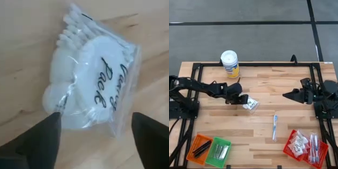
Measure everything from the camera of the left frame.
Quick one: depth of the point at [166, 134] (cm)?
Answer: 7.4 centimeters
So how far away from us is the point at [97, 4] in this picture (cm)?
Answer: 14.9 centimeters
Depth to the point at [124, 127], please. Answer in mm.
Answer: 206 millimeters
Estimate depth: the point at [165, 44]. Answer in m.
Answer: 0.222 meters
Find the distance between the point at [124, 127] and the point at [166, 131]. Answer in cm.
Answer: 13.3 centimeters
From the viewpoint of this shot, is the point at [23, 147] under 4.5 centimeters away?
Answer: nope
